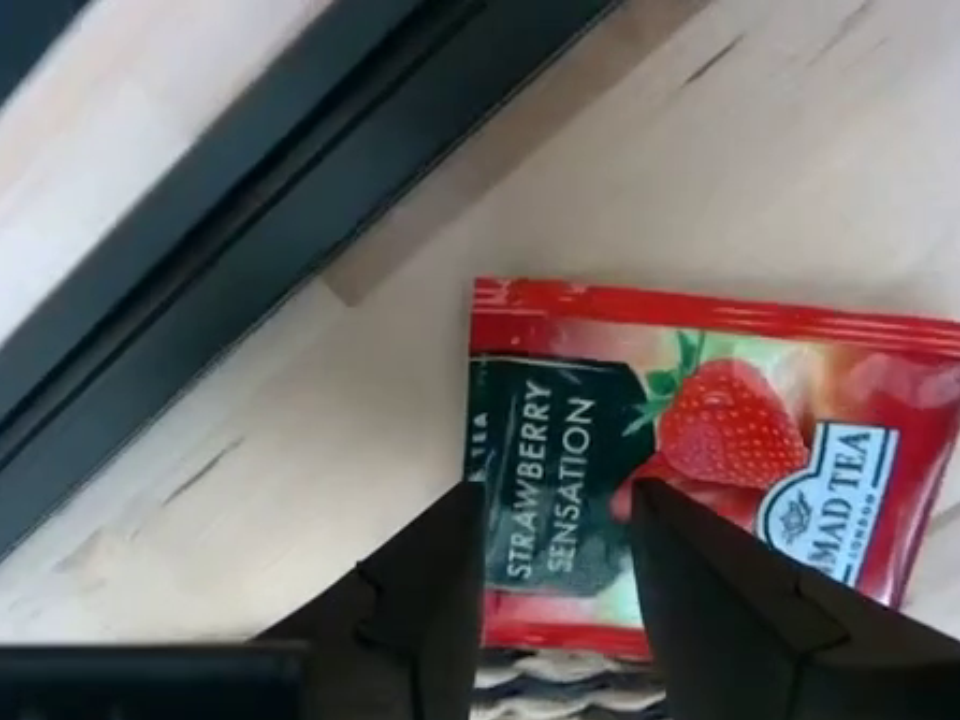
<question>Quick one: fingertip distance to the red strawberry tea sachet at (750, 430)?</question>
<answer>3.1 centimetres</answer>
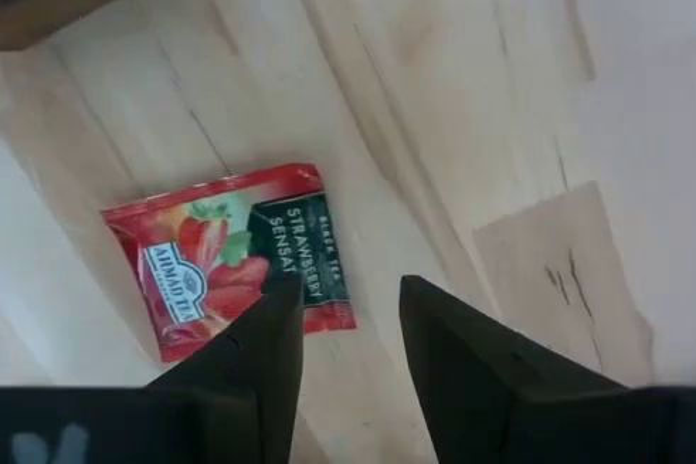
<question>Quick one: fingertip distance to the red tea sachet at (230, 280)?</question>
<answer>6.6 centimetres</answer>
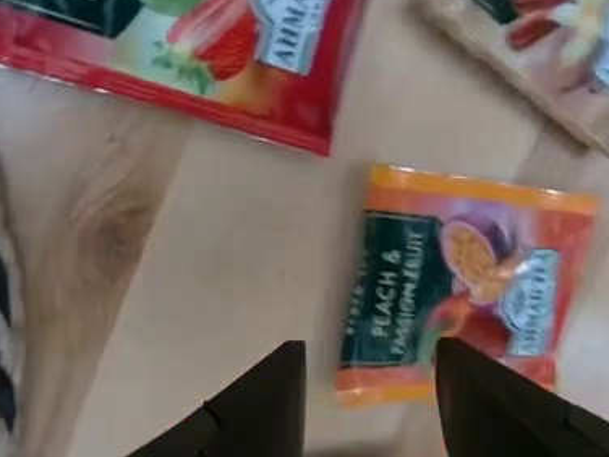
<question>Quick one: fingertip distance to the orange peach sachet at (468, 282)?</question>
<answer>5.5 centimetres</answer>
